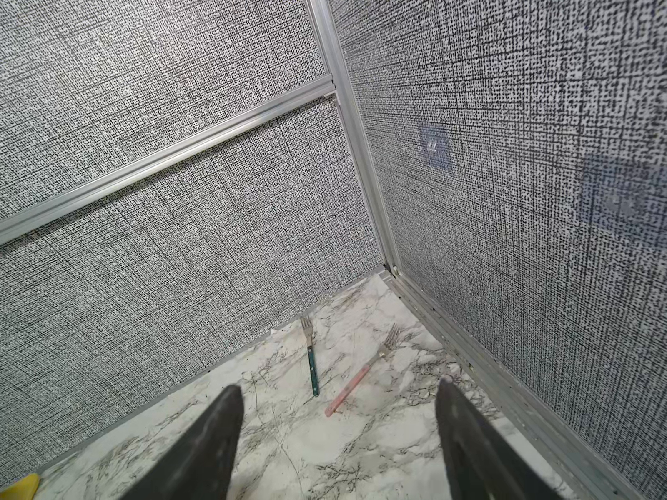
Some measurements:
Question: Which is the more distant of the point at column 442, row 104 and the point at column 338, row 260?
Answer: the point at column 338, row 260

Question: Quick one: depth of the point at column 36, row 56?
Answer: around 18 inches

Question: What's the difference between how far the point at column 124, row 391 is and how far the point at column 414, row 92 is from the camera?
Answer: around 12 inches

